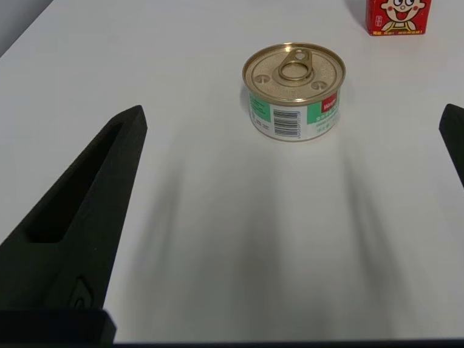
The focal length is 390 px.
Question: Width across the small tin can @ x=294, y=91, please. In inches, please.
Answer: Roughly 2.3 in.

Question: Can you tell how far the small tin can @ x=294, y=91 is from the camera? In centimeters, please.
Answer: Roughly 24.0 cm.

